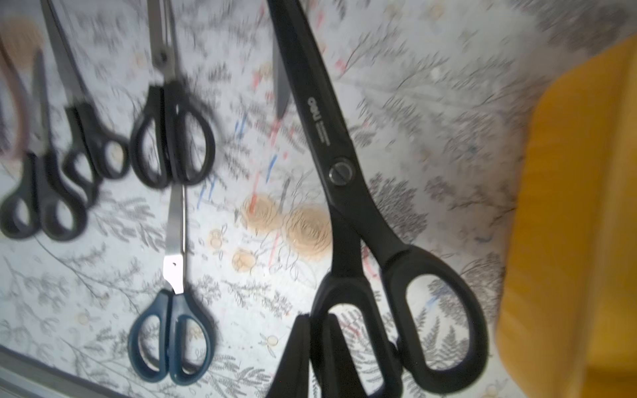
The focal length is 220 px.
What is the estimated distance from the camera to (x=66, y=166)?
6.85 inches

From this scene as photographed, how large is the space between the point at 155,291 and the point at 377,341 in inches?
7.21

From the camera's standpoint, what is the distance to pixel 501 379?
0.574 ft

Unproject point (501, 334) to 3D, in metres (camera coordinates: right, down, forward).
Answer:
(0.137, 0.093, 0.164)

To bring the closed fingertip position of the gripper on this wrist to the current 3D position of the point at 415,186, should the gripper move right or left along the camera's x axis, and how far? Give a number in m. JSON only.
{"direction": "right", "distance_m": 0.075}

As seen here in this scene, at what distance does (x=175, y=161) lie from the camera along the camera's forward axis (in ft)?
0.537

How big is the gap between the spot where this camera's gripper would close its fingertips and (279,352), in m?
0.113

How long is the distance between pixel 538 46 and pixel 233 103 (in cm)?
22.6

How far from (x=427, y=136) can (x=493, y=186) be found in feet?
0.198

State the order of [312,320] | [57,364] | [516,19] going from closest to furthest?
[312,320] < [516,19] < [57,364]

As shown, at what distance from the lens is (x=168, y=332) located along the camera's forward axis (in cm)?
17.4

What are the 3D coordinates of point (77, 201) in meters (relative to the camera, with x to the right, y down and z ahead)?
(-0.190, 0.002, 0.178)

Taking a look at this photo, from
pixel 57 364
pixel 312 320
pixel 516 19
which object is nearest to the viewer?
pixel 312 320

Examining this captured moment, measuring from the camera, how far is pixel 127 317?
0.185m

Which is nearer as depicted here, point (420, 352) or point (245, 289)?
point (420, 352)

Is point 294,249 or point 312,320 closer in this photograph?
point 312,320

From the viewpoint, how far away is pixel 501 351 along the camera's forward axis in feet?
0.537

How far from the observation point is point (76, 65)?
0.568ft

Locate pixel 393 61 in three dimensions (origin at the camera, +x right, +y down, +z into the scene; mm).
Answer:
(58, -94, 164)

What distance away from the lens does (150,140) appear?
176 mm

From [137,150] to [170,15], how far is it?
0.099 m

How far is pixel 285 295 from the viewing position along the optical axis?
0.585 ft

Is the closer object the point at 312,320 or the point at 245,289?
the point at 312,320

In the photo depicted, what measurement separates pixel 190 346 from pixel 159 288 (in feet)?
0.167

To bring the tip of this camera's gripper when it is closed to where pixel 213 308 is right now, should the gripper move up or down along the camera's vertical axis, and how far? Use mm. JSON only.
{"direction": "down", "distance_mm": 33}

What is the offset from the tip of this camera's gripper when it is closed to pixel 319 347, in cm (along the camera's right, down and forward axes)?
(0.1, 0.1, -1.3)

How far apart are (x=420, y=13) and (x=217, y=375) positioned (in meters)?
0.306
